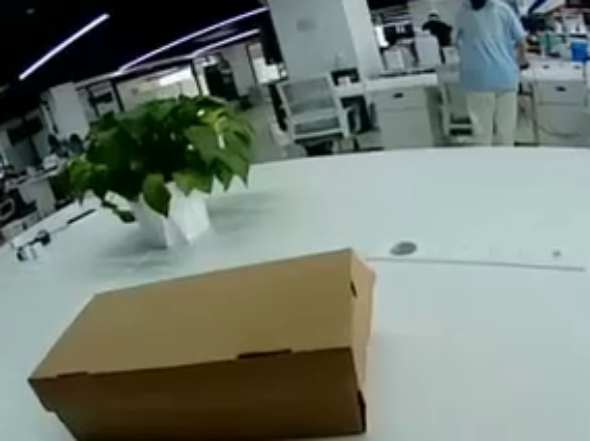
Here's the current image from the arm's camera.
Distance, the spot at (572, 112) to the spot at (541, 417), in feet? No need to be exact.
9 feet
camera to the spot at (543, 73) distance pls
Give it in feet. No need to be exact.
8 feet
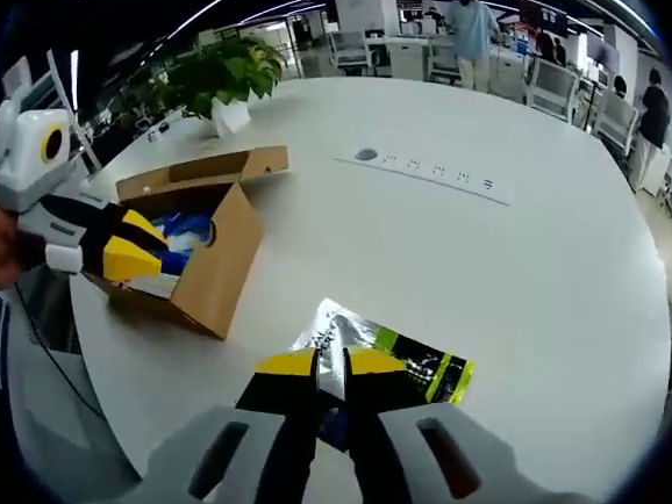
Distance, the spot at (204, 249) to the spot at (366, 43), in feet? No need to be exact.
11 feet
camera to the spot at (366, 43) distance pls
Give it in feet. No need to be exact.
7 feet
